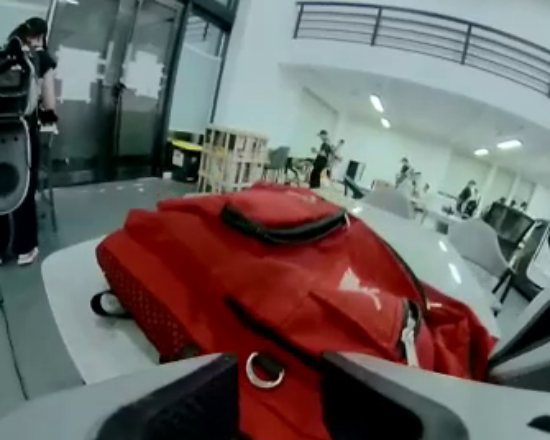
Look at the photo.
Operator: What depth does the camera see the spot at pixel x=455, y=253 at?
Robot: 72.4cm
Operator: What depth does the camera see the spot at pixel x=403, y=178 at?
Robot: 476.0cm
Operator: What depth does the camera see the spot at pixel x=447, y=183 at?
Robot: 448.6cm
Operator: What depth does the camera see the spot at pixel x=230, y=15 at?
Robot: 317.7cm
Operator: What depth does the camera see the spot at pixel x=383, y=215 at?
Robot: 95.1cm
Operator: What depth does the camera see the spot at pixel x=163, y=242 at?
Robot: 20.7cm
